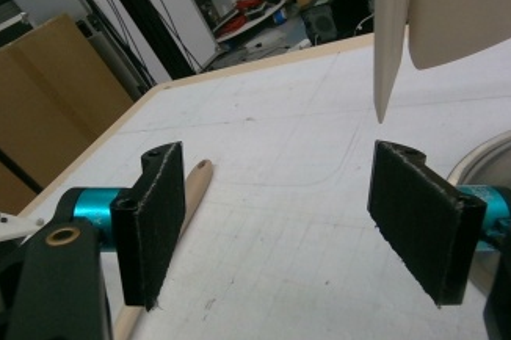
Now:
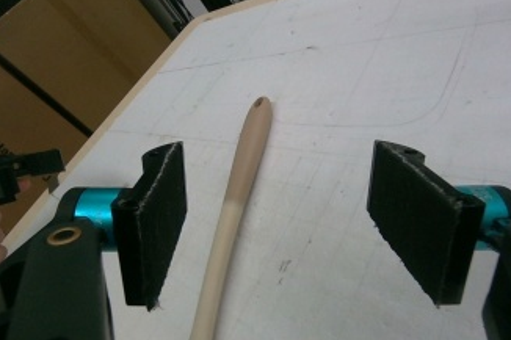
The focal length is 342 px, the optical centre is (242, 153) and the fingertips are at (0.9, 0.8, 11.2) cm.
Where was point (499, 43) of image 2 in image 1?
[382, 123]
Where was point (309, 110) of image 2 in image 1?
[242, 171]
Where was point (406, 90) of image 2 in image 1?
[317, 157]
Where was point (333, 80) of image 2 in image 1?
[263, 147]
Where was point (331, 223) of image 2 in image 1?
[250, 266]
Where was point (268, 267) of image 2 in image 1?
[196, 306]
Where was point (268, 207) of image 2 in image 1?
[201, 254]
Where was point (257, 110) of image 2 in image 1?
[200, 170]
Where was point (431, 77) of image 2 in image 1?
[335, 147]
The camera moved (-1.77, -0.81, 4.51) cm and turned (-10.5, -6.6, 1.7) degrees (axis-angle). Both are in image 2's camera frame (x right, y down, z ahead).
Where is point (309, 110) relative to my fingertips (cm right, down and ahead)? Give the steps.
In image 1: (242, 171)
Lens distortion: small
Without the rotation = (242, 171) rotated by (10.5, 6.6, -1.7) degrees = (281, 107)
Disparity in x = 281 - 309 = -28 px
Pixels from centre = 281 - 242 = 39 px
Depth = (focal length * move right - pixels from centre * move ahead) / disparity = (342 * (-1.77) - 39 * 4.51) / (-28) = (-605.34 - 175.89) / (-28) = -781.23 / (-28) = 27.9 cm
Right of the camera = (x - centre x) * depth / focal length = (309 - 242) * 27.9 / 342 = 5.5 cm
Down from the camera = (y - centre y) * depth / focal length = (110 - 153) * 27.9 / 342 = -3.5 cm
From the fingertips = (right, down, depth) - fingertips = (5.5, -3.5, 27.9) - (0.9, 0.8, 11.2) = (4.6, -4.3, 16.7) cm
Between the fingers? no
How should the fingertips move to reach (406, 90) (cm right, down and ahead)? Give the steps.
In image 1: (317, 157)
Lens distortion: small
Without the rotation = (317, 157) rotated by (10.5, 6.6, -1.7) degrees = (360, 90)
Disparity in x = 360 - 406 = -46 px
Pixels from centre = 360 - 242 = 118 px
Depth = (focal length * move right - pixels from centre * move ahead) / disparity = (342 * (-1.77) - 118 * 4.51) / (-46) = (-605.34 - 532.18) / (-46) = -1137.52 / (-46) = 24.7 cm
Right of the camera = (x - centre x) * depth / focal length = (406 - 242) * 24.7 / 342 = 11.8 cm
Down from the camera = (y - centre y) * depth / focal length = (90 - 153) * 24.7 / 342 = -4.5 cm
From the fingertips = (right, down, depth) - fingertips = (11.8, -4.5, 24.7) - (0.9, 0.8, 11.2) = (10.9, -5.3, 13.5) cm
Between the fingers? no
